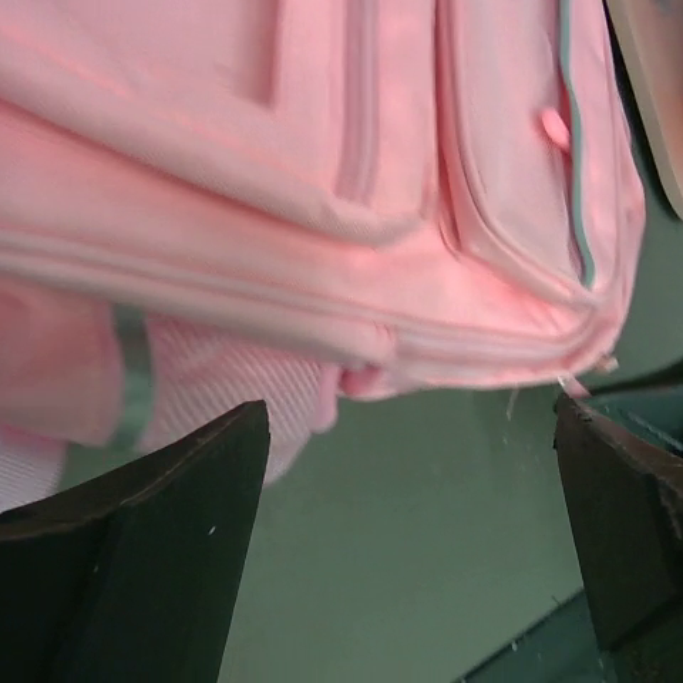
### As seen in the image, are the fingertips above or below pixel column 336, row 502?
In the image, the fingertips are above pixel column 336, row 502.

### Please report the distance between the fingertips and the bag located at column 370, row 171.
Estimated at 7.3 centimeters.

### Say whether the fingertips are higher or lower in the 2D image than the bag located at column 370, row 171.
The fingertips are lower in the 2D image.

